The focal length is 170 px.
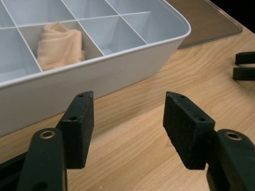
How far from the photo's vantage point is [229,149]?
0.201ft

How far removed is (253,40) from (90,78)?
20.03 inches

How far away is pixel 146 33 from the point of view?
27.1 cm

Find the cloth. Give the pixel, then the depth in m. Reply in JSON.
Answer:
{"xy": [60, 44], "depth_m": 0.166}

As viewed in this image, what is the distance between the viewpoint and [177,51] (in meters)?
0.326

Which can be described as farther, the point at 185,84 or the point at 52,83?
the point at 185,84

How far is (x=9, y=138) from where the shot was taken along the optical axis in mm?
147

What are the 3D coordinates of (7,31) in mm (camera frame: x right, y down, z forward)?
(-108, -58, 147)

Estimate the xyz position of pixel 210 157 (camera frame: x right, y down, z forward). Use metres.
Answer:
(0.034, 0.026, 0.074)

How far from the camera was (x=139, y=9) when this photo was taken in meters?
0.269

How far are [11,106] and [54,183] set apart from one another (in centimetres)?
9.5

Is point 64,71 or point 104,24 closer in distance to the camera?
point 64,71

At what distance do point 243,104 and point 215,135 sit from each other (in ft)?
0.899

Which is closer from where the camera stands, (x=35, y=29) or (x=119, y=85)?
(x=35, y=29)

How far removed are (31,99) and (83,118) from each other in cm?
7.1

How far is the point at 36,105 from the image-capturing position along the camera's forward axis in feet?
0.441

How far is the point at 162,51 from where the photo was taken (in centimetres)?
19.6

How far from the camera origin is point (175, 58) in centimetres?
31.0
